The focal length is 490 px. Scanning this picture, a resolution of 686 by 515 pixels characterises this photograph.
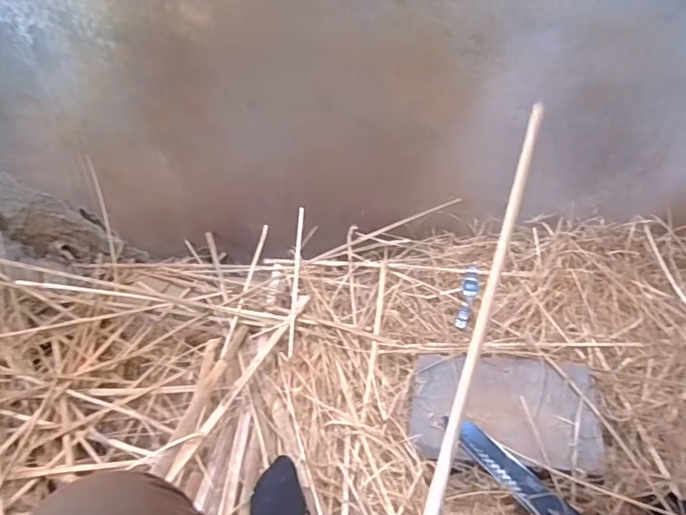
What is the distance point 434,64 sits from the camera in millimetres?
883

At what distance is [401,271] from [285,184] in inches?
12.50

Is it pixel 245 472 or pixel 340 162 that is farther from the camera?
pixel 340 162

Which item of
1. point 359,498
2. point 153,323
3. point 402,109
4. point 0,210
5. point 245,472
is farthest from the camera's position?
point 0,210

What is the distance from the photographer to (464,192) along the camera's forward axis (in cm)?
103.4

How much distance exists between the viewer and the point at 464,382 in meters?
0.38

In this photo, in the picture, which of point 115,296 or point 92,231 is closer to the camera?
point 115,296

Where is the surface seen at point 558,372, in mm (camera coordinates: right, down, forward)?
(340, 181, 776)

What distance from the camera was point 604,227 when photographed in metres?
1.00

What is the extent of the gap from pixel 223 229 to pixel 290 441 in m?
0.58

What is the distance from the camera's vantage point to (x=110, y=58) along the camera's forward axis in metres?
0.96

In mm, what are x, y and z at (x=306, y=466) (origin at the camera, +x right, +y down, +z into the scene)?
(-59, 339, 797)

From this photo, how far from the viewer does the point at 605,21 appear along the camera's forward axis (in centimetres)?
78.5

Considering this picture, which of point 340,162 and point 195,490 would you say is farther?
point 340,162

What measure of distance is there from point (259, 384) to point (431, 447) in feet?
1.12

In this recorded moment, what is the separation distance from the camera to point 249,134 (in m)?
1.02

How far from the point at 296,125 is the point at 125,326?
59.6 cm

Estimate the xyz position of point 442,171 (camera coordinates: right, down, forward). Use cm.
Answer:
(20.4, -17.8, 101.1)

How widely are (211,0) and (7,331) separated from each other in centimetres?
81.0

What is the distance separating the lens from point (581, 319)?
904 mm

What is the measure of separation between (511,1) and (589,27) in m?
0.13

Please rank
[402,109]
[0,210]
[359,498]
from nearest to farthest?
[359,498] → [402,109] → [0,210]

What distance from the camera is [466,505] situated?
709mm
